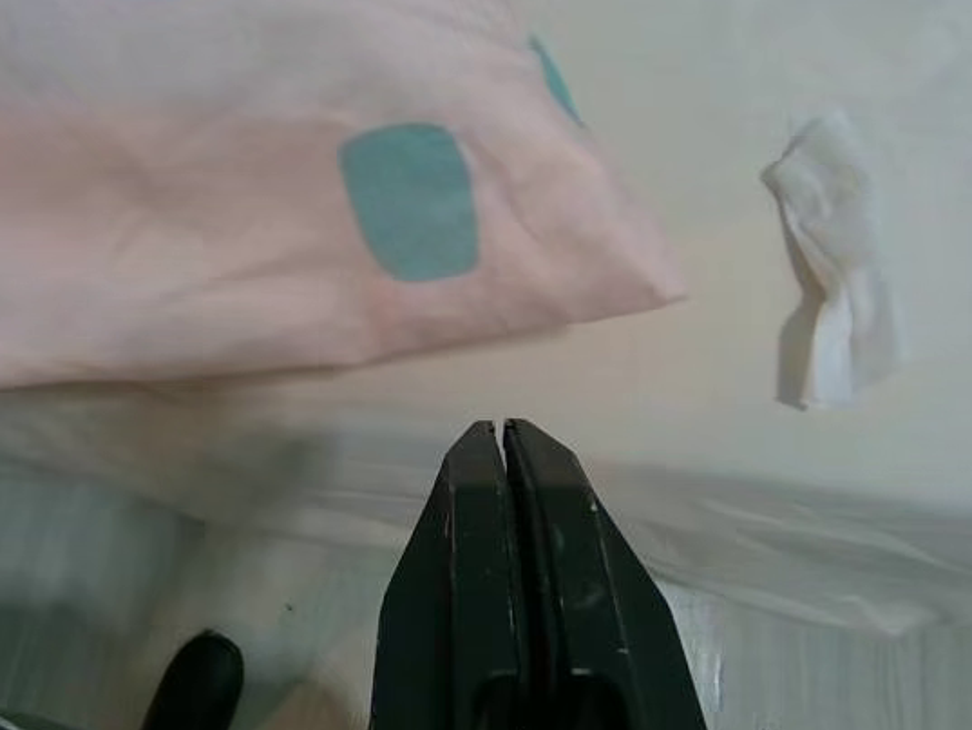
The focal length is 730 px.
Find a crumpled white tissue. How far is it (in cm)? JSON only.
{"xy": [835, 265], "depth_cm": 29.4}
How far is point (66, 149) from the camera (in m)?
0.20
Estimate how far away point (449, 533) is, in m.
0.08
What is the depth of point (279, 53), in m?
0.20
